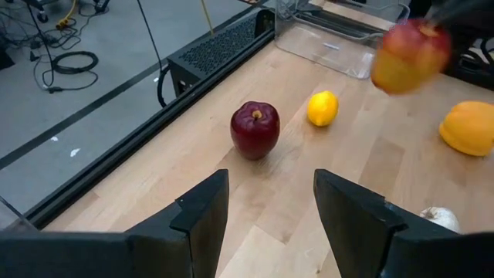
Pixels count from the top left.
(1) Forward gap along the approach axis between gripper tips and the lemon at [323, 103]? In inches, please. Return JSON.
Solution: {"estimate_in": 12.3}
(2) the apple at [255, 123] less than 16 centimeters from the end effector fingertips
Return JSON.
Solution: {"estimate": false}
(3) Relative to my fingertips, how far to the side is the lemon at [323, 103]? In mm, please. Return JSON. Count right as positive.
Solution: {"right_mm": 111}
